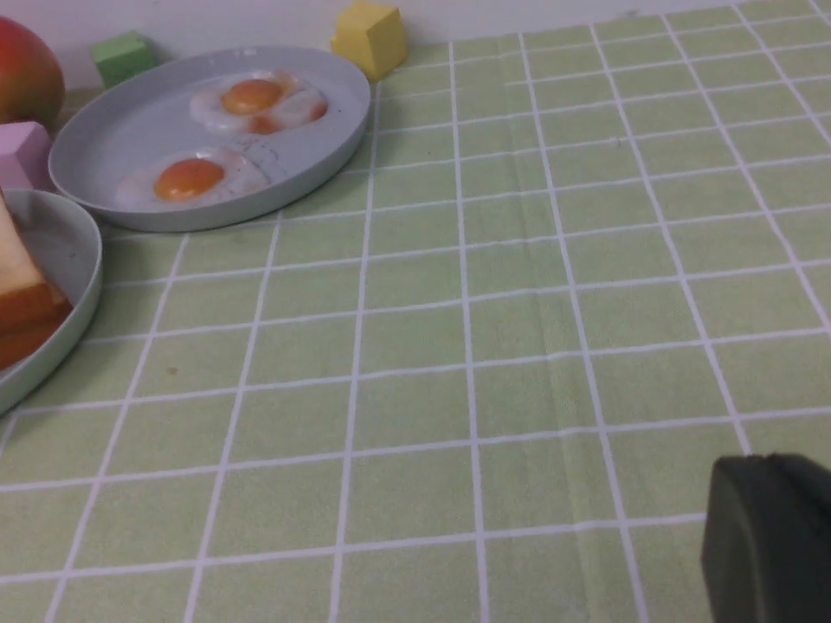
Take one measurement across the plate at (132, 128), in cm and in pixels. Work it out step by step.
Real size ≈ 18.2 cm
Edge pixels: (50, 174), (370, 108)
Size in the image = √((370 − 50)² + (174 − 108)²) = 327 px
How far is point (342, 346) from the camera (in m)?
0.336
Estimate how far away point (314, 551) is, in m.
0.267
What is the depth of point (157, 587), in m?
0.265
